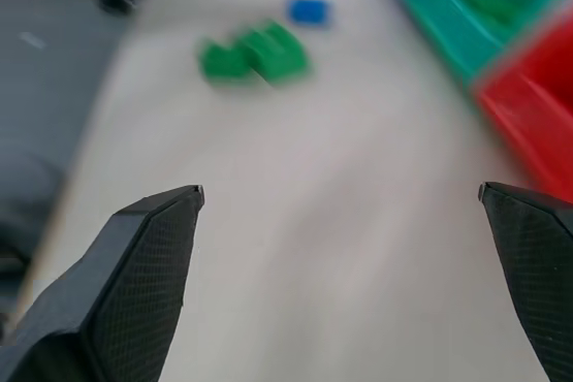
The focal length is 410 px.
How far from the camera would you say the small blue block at pixel [306, 9] is?
a) 321 millimeters b) 556 millimeters
Answer: a)
Sanity check: how long is the small green block at pixel [221, 61] really?
Answer: 30 millimeters
For a two-finger grasp, how wide is the small green block at pixel [221, 61]?
Answer: 20 millimeters
Any idea how far the small blue block at pixel [306, 9] is from the small green block at pixel [221, 61]?
a) 96 millimeters b) 64 millimeters
Answer: a)
How far into the scene is the small green block at pixel [221, 61], counting from the camera?
a) 421 millimeters b) 680 millimeters c) 261 millimeters
Answer: c)
